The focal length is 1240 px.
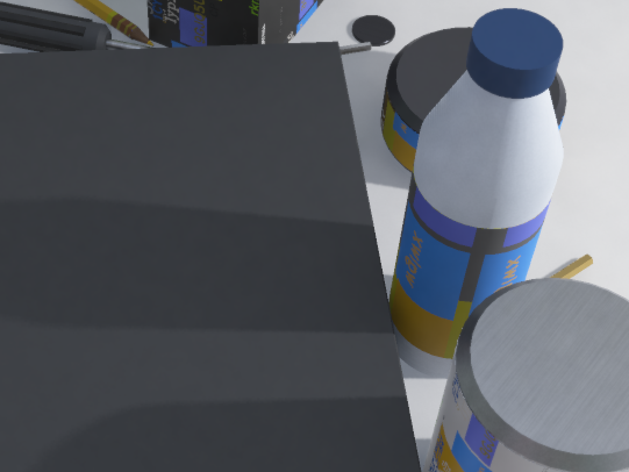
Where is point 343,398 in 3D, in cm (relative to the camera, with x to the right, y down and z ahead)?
(1.1, 6.2, 47.2)

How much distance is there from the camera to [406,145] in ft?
1.897

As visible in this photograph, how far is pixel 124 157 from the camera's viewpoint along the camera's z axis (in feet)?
1.782

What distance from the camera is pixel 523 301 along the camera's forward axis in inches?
16.12

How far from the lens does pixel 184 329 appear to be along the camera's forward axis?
48.7 centimetres

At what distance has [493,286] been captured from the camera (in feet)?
1.548

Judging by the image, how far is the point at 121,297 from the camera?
0.495 meters

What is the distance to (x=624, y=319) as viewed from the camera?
407 mm

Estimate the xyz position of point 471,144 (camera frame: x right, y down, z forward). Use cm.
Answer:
(5.3, -3.1, 42.4)

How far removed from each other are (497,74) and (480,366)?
9.4cm

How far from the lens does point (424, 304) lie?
488 mm

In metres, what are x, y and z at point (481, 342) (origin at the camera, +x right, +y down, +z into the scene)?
(0.053, 0.034, 0.398)

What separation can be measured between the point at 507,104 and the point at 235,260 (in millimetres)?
147

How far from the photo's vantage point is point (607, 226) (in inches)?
22.78

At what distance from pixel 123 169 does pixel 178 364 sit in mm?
104
